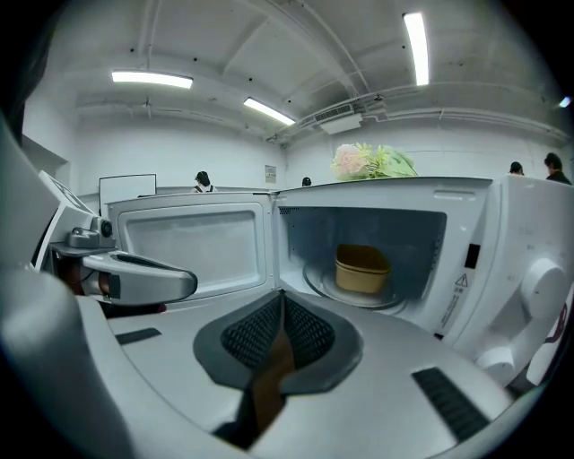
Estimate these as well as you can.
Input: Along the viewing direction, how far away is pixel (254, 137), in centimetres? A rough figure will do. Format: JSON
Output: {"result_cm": 343}
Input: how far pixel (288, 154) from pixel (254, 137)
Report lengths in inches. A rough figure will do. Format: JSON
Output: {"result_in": 52}
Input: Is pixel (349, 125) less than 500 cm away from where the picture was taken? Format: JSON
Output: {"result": true}
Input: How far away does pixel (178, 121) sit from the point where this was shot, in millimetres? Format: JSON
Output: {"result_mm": 2087}
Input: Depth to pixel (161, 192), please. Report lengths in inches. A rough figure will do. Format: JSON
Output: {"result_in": 85}
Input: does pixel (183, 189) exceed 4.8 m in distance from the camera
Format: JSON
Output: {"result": false}
